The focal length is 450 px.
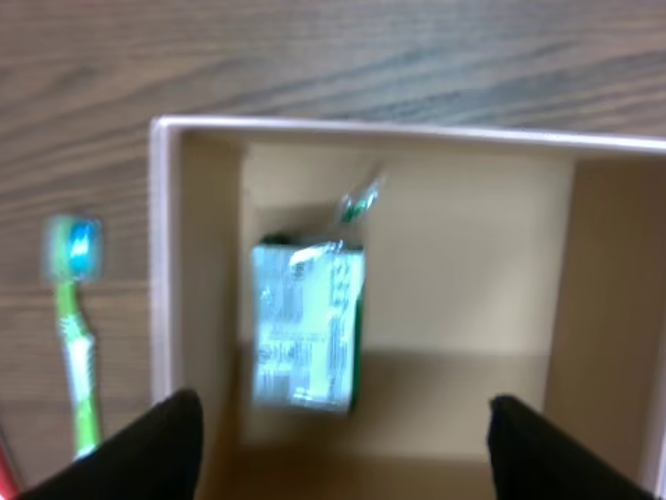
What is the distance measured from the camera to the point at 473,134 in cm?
14.7

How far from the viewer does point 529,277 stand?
0.821ft

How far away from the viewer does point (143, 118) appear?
0.824 ft

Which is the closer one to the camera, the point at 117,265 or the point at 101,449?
the point at 101,449

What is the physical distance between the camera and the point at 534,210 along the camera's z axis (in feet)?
0.802

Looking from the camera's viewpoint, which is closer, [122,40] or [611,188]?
[611,188]

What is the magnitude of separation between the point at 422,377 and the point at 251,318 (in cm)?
10.6

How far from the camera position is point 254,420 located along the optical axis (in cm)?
27.5

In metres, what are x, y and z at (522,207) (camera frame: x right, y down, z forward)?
(0.105, -0.023, 0.245)

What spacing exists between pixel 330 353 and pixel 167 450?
16.1 centimetres

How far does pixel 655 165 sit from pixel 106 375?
0.994ft

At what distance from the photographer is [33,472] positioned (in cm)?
29.1

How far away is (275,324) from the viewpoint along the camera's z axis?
23.5cm

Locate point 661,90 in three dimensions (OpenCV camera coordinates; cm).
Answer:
(17.4, -8.4, 23.1)

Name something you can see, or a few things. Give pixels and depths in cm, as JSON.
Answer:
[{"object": "toothbrush", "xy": [75, 334], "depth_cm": 27.0}, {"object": "packet", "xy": [304, 327], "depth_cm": 23.4}, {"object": "container", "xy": [459, 134], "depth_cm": 14.7}]

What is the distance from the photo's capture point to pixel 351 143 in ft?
0.798

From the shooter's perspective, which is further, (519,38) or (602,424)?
(519,38)

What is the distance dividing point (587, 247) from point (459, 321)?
0.078 m
